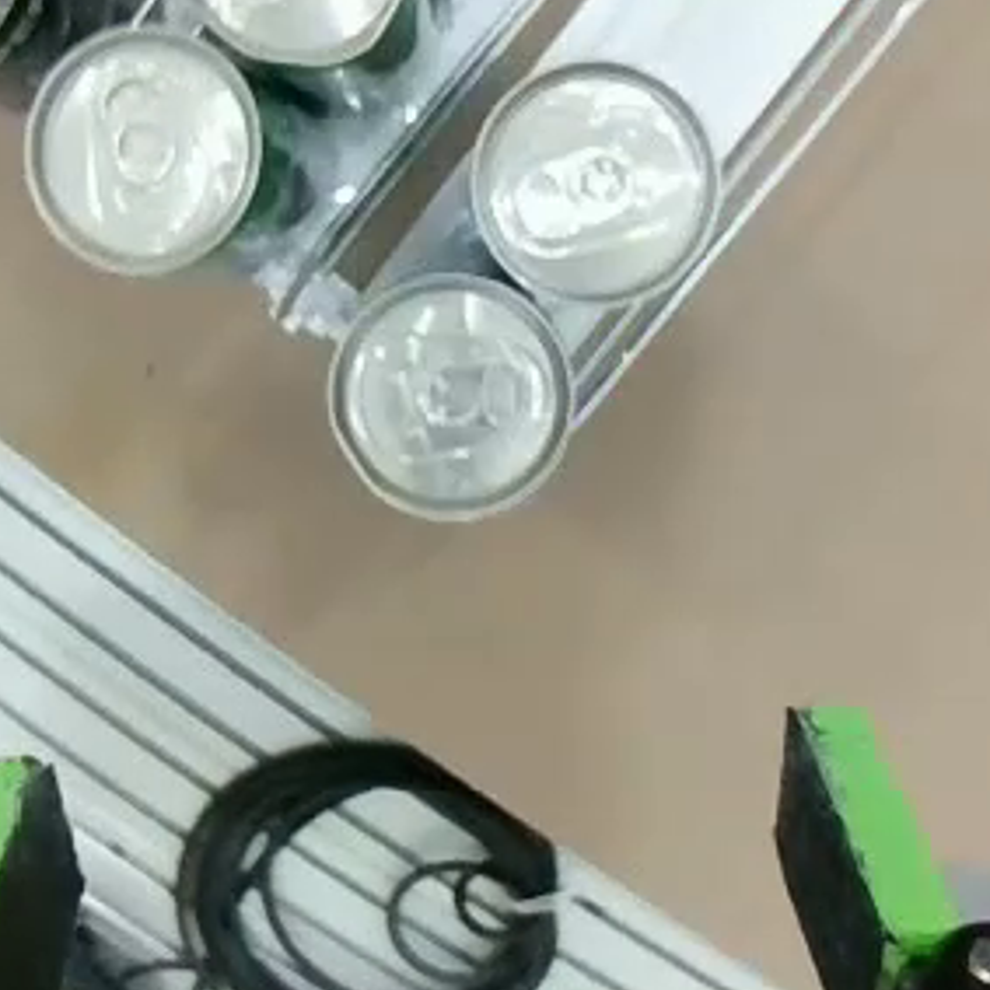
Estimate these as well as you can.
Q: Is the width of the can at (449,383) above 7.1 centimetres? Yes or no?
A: no
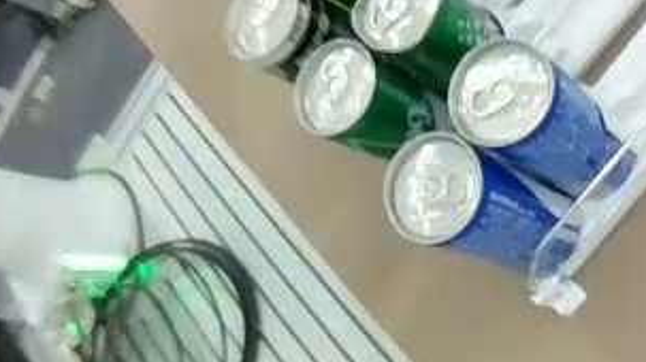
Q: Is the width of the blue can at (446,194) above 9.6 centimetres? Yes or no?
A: no
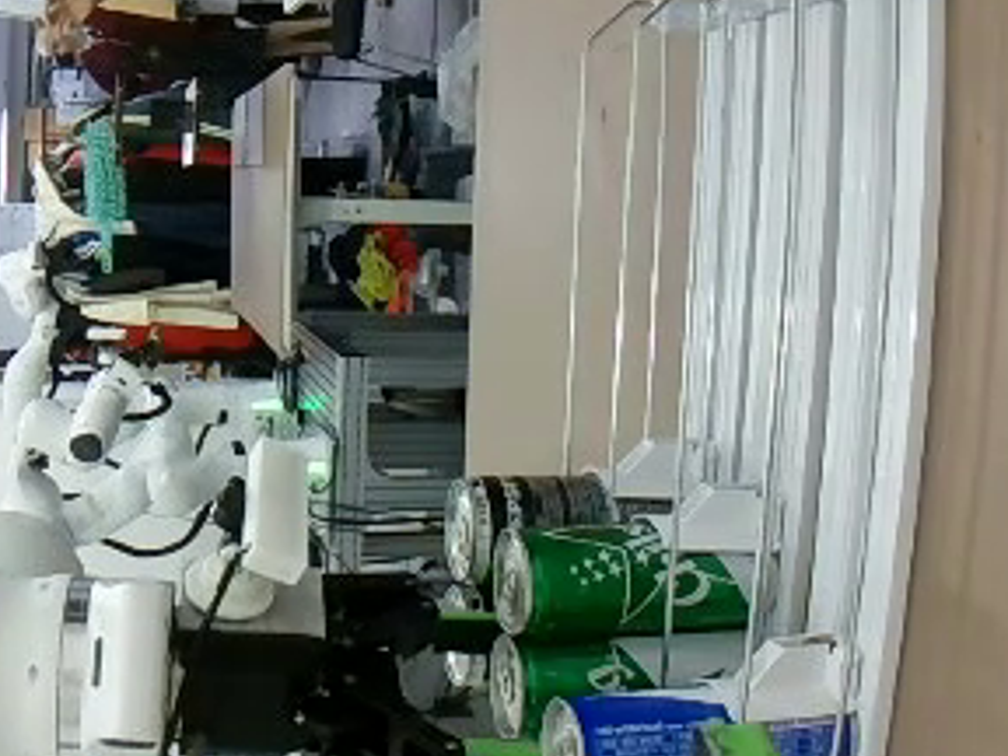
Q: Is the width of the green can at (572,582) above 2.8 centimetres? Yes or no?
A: yes
